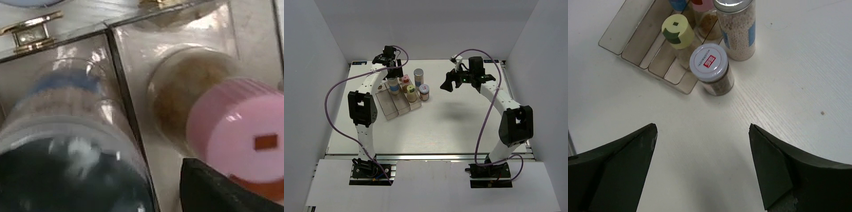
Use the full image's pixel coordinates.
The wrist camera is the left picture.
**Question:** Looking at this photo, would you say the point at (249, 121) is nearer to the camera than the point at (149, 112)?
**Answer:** Yes.

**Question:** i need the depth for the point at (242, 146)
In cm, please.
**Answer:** 16.7 cm.

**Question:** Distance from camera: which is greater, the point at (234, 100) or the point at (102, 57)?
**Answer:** The point at (102, 57).

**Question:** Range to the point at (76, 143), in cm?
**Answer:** 11.7 cm.

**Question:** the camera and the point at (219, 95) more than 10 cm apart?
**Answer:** Yes.

